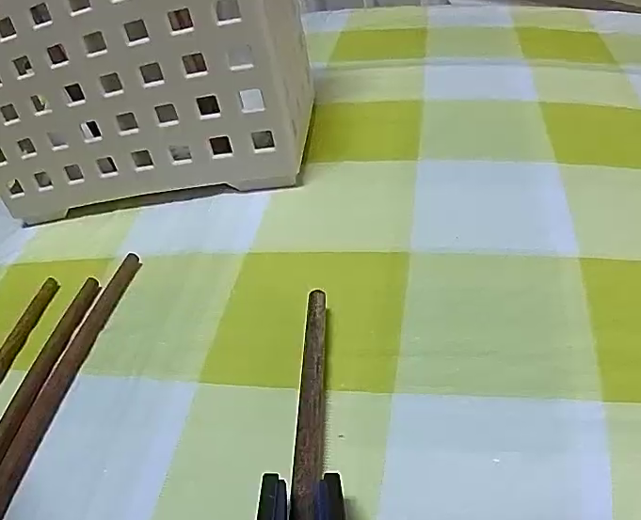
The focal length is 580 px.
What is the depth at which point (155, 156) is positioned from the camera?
22.7 centimetres

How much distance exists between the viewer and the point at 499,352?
157mm

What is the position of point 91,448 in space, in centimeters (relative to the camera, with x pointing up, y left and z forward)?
(-5.3, 6.7, 15.4)

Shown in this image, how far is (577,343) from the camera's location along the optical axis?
155mm

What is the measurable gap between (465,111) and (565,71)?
0.257 feet

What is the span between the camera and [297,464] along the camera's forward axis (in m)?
0.137

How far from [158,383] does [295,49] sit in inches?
5.97

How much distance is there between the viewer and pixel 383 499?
12.9 cm

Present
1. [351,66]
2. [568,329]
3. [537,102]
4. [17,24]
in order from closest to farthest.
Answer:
[568,329]
[17,24]
[537,102]
[351,66]

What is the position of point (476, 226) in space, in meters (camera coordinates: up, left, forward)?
(0.013, -0.055, 0.199)

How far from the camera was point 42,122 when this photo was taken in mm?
216

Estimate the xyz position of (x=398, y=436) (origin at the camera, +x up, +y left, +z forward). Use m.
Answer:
(-0.044, -0.020, 0.142)

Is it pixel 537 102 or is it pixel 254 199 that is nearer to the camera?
pixel 254 199

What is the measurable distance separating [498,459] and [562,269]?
2.89 inches

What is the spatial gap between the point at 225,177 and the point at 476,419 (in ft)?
0.464

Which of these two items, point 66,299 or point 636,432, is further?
point 66,299

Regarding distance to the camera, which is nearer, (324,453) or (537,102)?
(324,453)

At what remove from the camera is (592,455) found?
127 millimetres

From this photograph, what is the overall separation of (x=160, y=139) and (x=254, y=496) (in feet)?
0.476

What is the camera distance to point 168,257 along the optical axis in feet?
0.706

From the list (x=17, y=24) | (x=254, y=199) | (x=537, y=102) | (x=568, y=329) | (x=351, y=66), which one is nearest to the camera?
(x=568, y=329)

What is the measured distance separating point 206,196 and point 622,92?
0.216 m

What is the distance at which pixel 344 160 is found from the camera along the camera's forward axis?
0.805 feet
